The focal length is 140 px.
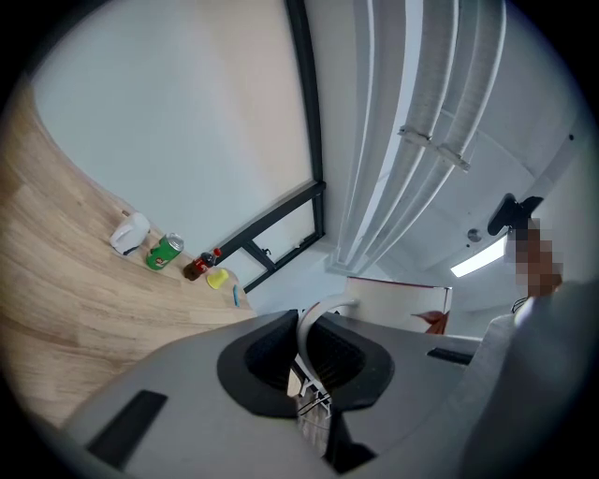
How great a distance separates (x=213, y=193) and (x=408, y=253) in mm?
3840

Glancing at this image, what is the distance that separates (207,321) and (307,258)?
155.0 centimetres

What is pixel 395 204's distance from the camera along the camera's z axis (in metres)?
0.99

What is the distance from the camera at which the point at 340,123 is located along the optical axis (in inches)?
26.55

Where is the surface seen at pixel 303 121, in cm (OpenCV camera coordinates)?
(3.6, -79.7, 76.6)

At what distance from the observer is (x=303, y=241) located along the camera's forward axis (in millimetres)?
1908

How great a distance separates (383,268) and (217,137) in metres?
3.31

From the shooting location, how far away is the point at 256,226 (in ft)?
3.66

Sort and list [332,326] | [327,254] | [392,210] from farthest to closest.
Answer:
[327,254] > [392,210] > [332,326]

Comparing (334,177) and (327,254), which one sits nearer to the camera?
(334,177)

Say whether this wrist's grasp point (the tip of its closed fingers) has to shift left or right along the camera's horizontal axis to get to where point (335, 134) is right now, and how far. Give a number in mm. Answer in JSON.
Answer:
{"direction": "right", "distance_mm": 229}

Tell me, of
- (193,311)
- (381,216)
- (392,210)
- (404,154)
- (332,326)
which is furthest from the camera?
(381,216)

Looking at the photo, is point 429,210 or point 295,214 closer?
point 295,214

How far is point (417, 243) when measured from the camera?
252.3 centimetres

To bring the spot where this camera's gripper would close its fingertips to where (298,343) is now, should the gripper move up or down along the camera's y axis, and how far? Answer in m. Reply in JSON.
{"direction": "down", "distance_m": 0.023}

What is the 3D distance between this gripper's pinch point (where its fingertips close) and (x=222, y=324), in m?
0.50

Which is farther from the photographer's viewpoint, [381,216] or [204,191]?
[381,216]

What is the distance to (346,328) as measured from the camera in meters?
0.08

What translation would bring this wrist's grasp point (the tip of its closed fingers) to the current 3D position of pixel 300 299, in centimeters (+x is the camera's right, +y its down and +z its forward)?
(3.7, 91.8, 220.0)

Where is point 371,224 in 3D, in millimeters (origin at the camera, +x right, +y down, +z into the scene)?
(761, -194, 1388)

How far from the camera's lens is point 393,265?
280.4 centimetres

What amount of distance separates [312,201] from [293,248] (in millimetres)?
691

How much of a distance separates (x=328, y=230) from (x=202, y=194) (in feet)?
4.78

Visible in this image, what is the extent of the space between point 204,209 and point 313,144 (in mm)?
872

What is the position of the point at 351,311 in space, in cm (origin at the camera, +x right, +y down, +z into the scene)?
(4.1, 5.3, 9.9)

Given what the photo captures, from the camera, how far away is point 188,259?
1.636 feet

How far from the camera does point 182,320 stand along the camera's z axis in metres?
0.30
